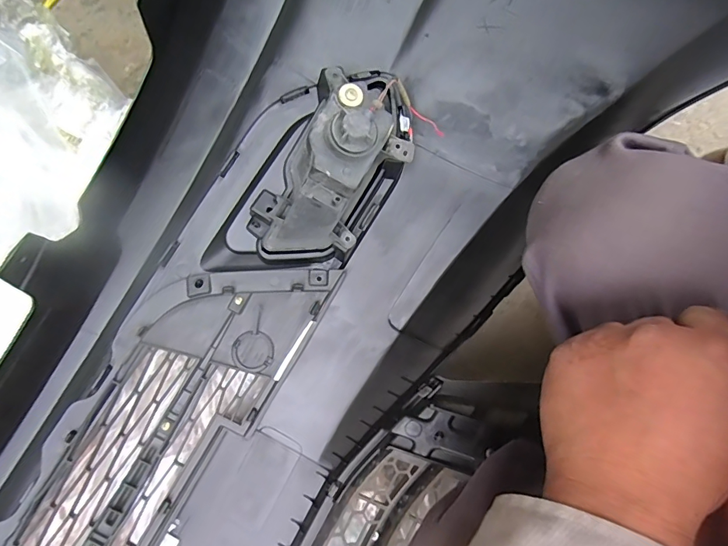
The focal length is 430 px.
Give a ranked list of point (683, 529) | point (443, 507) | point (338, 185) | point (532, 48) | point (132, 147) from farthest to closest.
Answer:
point (132, 147)
point (532, 48)
point (338, 185)
point (443, 507)
point (683, 529)

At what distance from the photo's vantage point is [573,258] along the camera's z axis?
0.274m

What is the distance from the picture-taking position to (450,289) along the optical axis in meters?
0.526

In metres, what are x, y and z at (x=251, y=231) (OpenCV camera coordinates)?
(-0.129, -0.048, 0.491)

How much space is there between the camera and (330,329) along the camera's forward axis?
534 millimetres

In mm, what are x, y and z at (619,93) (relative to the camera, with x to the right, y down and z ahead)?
(254, -178, 423)

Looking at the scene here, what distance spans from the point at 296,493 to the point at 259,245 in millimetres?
306

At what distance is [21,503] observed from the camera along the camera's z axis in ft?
1.499

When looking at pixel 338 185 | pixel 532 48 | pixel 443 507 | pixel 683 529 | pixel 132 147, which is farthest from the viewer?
pixel 132 147

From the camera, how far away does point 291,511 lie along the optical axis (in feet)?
1.699

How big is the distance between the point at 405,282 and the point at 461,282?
0.222 feet

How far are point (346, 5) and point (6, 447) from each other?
25.39 inches

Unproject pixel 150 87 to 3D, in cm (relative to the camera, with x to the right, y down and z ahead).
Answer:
(-23.7, -20.6, 47.3)

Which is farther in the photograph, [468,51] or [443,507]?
[468,51]

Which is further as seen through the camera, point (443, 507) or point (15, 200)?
point (15, 200)

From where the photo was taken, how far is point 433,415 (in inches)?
18.00

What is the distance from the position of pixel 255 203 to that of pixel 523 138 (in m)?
0.310

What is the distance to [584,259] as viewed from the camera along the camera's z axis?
0.271 meters

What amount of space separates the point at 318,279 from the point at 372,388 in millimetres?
152

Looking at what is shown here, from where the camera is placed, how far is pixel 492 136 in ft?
1.605

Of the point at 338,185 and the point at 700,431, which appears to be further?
the point at 338,185

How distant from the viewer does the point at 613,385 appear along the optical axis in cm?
20.7

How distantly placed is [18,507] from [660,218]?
2.120 ft
